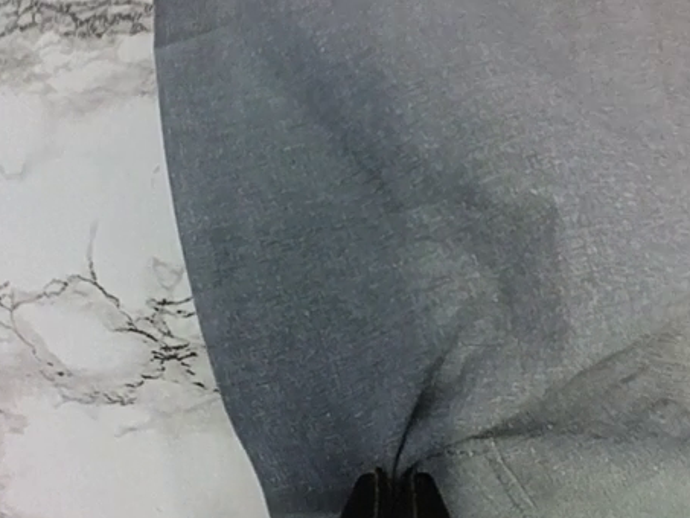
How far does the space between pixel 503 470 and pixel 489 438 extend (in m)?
0.010

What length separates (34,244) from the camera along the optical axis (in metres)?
0.157

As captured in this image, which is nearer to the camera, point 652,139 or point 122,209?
point 652,139

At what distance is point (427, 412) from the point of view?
5.20 inches

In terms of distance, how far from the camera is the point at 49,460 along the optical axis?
0.513 feet

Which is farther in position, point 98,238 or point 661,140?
point 98,238

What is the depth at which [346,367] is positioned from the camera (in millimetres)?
138

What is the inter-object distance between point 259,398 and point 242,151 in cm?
7.1

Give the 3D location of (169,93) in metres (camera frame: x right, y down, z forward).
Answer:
(-0.056, -0.051, 0.151)

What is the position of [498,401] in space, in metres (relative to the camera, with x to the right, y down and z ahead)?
(0.040, 0.038, 0.129)

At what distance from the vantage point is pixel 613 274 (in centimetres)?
12.7

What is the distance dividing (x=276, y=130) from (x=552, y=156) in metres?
0.078

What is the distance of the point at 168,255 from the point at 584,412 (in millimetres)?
129

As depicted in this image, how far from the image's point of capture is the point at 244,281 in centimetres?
14.5

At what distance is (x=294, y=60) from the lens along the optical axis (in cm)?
14.3

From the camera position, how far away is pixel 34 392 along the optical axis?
6.18 inches

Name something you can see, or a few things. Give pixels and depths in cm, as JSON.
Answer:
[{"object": "cloth", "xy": [504, 157], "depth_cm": 13.1}]
